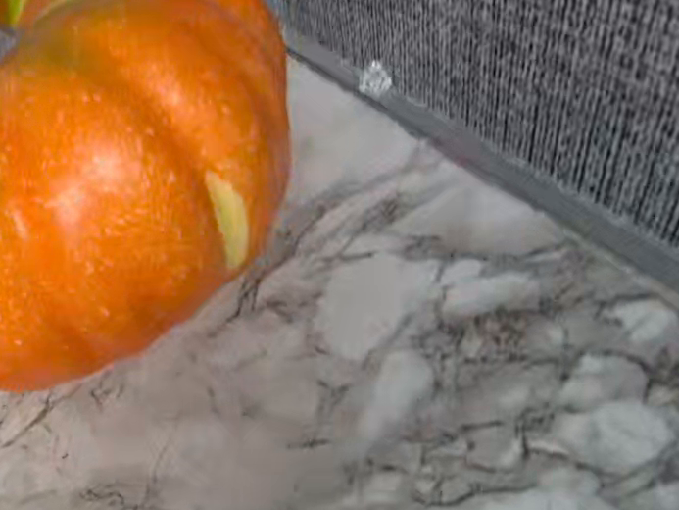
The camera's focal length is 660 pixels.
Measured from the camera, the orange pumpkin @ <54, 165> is 20.2 cm away.
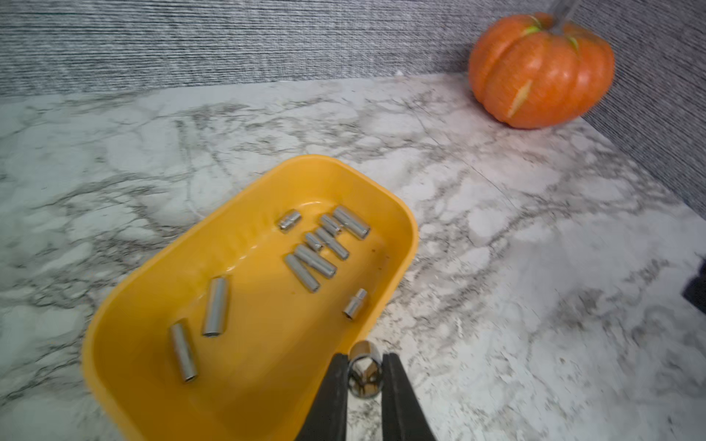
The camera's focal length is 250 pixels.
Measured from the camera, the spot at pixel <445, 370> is 22.5 cm away.
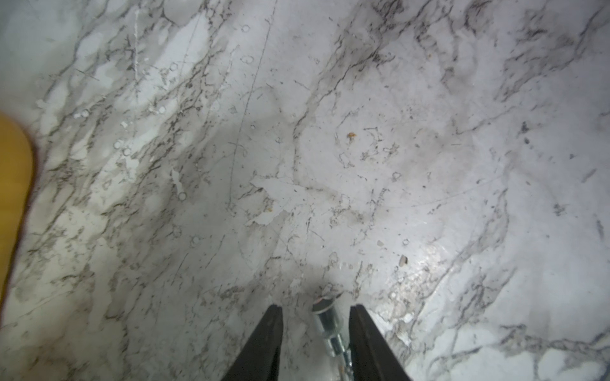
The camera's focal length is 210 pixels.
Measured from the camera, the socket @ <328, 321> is 10.5 cm away.
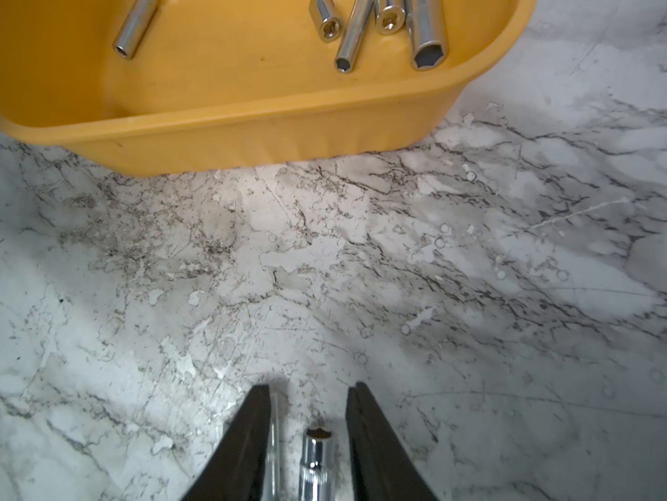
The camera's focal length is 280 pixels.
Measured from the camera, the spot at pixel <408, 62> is 17.4 cm away.
